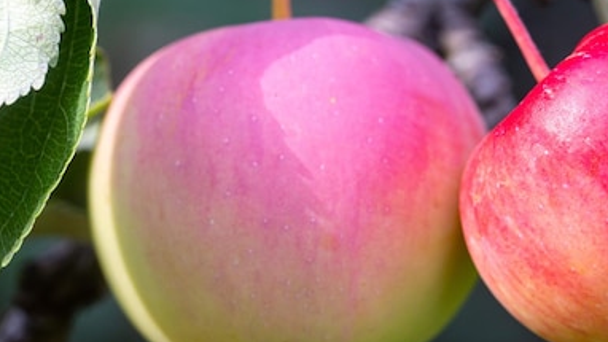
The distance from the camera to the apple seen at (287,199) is 230 mm.
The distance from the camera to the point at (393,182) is 233 mm.
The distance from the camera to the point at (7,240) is 225 mm.
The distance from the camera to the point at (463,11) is 318 mm.
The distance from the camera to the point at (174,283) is 235 mm.
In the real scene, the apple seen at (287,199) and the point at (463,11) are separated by 96 mm, point to point.
